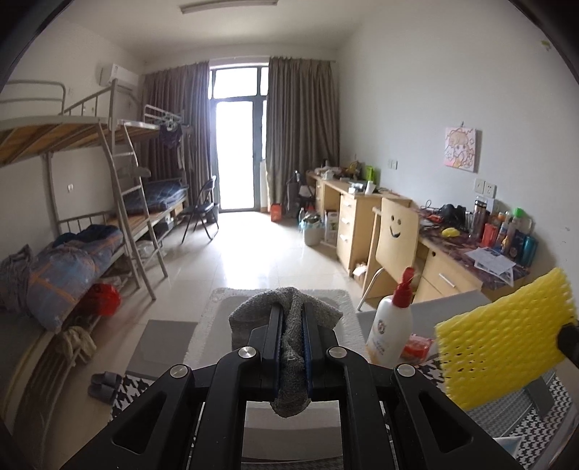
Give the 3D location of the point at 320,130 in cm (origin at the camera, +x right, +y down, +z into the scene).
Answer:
(47.8, -196.7, 322.1)

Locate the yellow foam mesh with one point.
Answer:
(507, 333)

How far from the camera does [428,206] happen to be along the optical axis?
4.693ft

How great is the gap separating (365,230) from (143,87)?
4101 mm

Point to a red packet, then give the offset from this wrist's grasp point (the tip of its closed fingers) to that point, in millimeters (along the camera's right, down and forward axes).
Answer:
[416,347], offset (230, 141, 205)

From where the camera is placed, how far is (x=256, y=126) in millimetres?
3198

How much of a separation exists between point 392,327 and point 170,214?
3.15 metres

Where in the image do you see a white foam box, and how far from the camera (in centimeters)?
(217, 300), 25.5 centimeters

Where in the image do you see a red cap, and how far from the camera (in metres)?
(403,294), 0.262 metres

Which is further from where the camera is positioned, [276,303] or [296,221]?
[296,221]

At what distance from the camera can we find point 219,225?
3.13 meters

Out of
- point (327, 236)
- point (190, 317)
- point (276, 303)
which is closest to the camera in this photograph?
point (276, 303)

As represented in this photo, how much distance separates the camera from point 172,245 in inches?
98.85

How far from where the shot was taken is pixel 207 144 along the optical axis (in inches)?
119.02

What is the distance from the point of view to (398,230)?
107.5cm

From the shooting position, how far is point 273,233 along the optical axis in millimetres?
2895

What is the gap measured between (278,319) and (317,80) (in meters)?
3.95

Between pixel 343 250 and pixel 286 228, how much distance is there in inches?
46.55

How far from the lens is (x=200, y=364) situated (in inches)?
6.77

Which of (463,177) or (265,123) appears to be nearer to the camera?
(463,177)

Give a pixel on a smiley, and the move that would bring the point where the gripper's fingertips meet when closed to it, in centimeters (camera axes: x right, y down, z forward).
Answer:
(396, 239), offset (56.7, -10.3, 97.5)

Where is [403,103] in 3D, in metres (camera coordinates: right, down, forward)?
(1.049, -1.387, 1.554)

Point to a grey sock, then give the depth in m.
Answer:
(250, 311), 0.124 m
